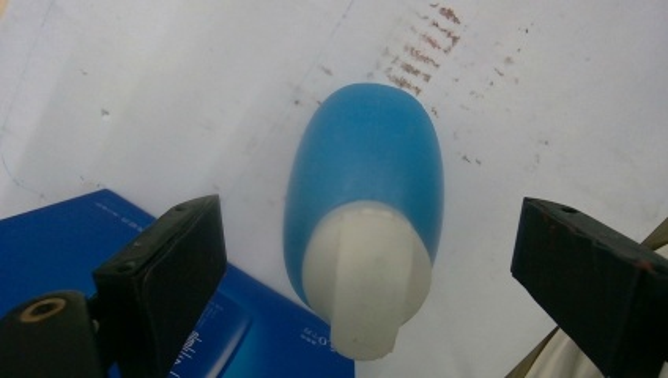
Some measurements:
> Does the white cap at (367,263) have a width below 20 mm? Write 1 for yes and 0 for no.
0
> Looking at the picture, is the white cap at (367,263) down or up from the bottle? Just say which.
down
